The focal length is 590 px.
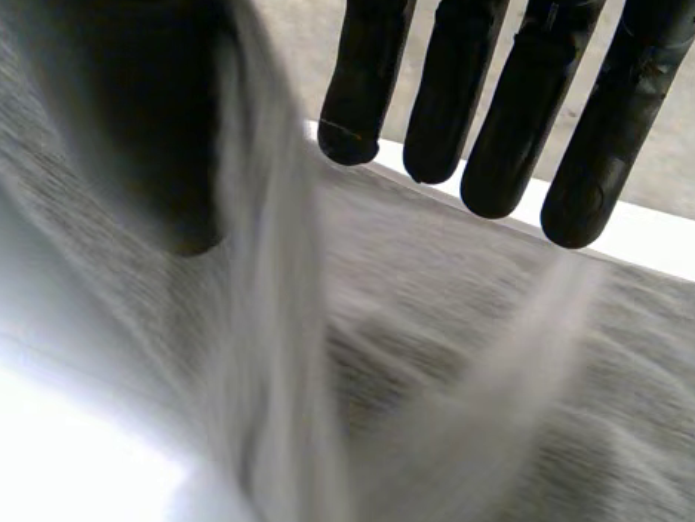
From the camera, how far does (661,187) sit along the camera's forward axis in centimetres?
59.6

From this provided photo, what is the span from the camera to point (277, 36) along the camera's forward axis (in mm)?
721

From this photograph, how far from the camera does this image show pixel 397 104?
68.9 cm

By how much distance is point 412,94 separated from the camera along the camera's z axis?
677 millimetres

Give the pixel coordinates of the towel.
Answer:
[516,398]

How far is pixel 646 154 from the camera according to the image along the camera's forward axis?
23.32 inches

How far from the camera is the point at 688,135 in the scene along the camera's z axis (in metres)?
0.571

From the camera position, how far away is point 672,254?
1.551 ft
